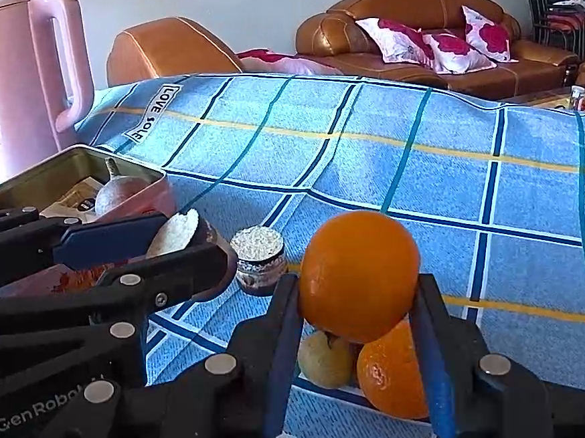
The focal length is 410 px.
With y growing downward, would a filter keeping objects whose y is greater than the y of the orange seen at (361,260) keep the pink kettle? No.
If I tell a helper to swap the orange seen at (361,260) with the pink kettle, in which direction would they carry the pink kettle across the image, right or left? Right.
Slicing the image top to bottom at a point between the orange seen at (361,260) and the pink kettle, would the orange seen at (361,260) be in the left or right half? Right.
If something moved straight from the lens to each object at the same pace, which trip, to the orange seen at (361,260) or the pink kettle, would be slower? The pink kettle.
If the camera fired its flash, would the orange seen at (361,260) catch more of that light than the pink kettle? Yes.
A caption banner slides in from one edge of the photo. From which edge, top or bottom, must it come to cover the orange seen at (361,260) before the pink kettle? Bottom.
